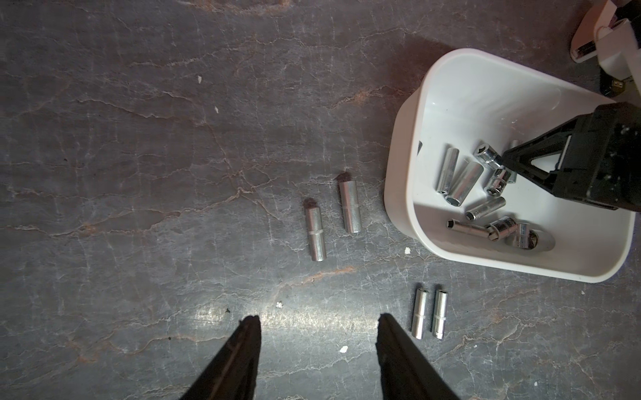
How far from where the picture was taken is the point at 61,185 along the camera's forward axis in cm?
18.5

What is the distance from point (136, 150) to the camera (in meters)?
0.196

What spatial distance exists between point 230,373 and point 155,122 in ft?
0.690

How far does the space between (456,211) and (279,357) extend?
0.234m

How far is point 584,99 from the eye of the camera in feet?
0.697

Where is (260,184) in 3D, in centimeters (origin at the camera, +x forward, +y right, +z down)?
(21.5, -5.5, -1.3)

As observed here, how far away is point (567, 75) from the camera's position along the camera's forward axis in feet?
0.946

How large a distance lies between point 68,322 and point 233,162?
181mm

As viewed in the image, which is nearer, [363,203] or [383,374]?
[383,374]

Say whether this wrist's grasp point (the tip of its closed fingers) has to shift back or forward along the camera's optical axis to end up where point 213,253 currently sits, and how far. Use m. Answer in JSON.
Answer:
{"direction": "forward", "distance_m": 0.111}

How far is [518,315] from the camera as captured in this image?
0.885 feet

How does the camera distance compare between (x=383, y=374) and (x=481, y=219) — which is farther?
(x=481, y=219)

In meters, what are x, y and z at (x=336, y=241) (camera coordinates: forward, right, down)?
(0.228, 0.018, 0.041)

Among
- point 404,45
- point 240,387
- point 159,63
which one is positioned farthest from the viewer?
point 404,45

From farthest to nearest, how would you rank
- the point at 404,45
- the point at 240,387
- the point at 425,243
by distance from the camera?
the point at 404,45
the point at 425,243
the point at 240,387

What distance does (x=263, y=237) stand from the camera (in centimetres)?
21.5

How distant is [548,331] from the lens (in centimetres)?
27.8

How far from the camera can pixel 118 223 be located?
19.2cm

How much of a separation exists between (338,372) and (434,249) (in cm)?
15.4

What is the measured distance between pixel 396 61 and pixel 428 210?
155 mm

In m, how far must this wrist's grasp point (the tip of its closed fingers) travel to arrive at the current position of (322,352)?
0.159

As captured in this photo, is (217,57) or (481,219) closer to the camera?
(217,57)

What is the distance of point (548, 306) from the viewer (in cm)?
27.8

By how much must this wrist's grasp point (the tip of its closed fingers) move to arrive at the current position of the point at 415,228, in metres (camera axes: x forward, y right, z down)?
(0.077, 0.074, -0.029)

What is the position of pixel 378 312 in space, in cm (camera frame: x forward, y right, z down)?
(23.5, 6.3, 11.2)

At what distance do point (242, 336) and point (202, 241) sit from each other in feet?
0.485

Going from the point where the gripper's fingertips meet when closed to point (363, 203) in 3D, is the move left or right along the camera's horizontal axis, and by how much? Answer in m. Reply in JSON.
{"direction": "right", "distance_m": 0.047}
